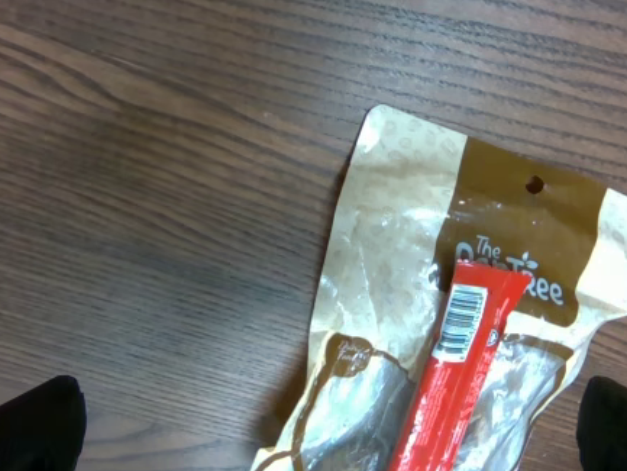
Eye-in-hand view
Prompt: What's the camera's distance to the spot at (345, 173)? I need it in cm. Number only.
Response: 20.2

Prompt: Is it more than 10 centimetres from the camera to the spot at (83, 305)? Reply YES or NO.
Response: YES

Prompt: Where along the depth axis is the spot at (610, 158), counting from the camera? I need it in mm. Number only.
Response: 206

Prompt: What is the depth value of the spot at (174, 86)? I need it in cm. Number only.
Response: 18.8

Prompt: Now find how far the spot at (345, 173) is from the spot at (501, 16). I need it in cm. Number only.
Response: 8.8

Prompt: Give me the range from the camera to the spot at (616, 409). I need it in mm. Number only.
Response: 75

